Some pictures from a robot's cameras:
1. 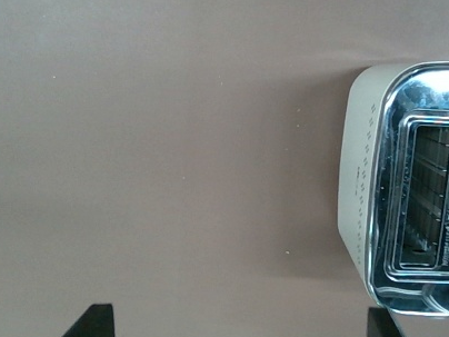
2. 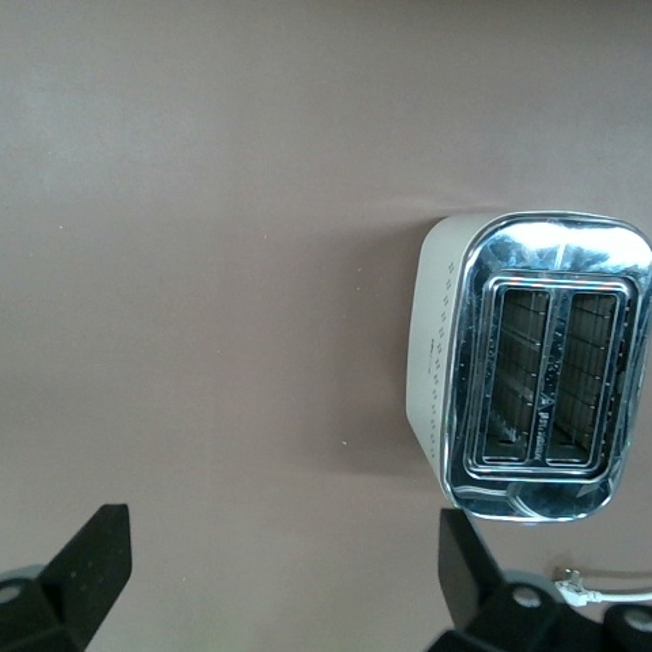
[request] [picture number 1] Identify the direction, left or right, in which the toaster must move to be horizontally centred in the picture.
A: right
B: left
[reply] B
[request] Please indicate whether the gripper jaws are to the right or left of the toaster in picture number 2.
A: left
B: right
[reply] A
